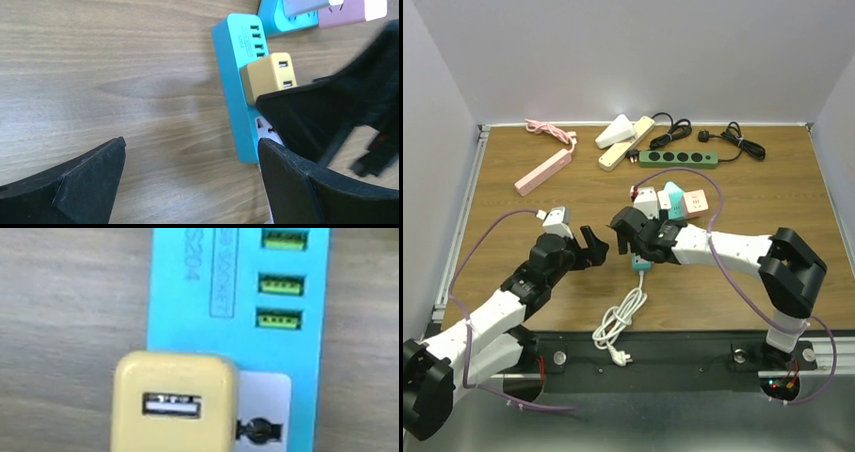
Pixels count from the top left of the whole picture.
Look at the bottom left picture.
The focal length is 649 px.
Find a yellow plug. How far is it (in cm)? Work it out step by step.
Location: (169, 444)
Edges: (110, 442), (232, 447)
Size in pixels = sqrt((232 - 110)**2 + (447 - 442)**2) = 122 px
Real size ~ 2.6 cm
Distance from the camera = focal length * real size / size in pixels = 649 * 2.6 / 122 = 13.8 cm
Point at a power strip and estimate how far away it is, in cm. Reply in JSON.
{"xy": [214, 259], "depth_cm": 17.9}
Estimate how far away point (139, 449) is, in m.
0.137
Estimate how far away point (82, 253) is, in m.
0.208
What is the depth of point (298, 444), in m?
0.180
